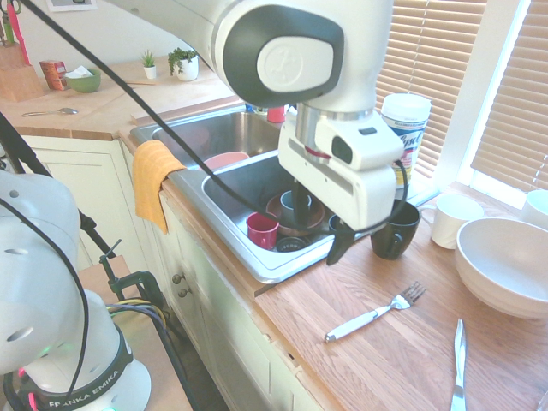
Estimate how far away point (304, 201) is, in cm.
49.7
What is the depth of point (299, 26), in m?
0.270
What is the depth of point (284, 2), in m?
0.276
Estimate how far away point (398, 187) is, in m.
0.357
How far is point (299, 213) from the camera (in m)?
0.507
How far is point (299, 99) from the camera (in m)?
0.305
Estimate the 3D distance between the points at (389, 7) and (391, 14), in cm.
0.8
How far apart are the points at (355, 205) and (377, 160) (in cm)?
5.9
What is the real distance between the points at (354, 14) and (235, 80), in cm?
11.8
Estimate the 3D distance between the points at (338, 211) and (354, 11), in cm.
20.6
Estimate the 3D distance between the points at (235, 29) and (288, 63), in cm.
5.1
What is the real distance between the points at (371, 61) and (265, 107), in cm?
11.0
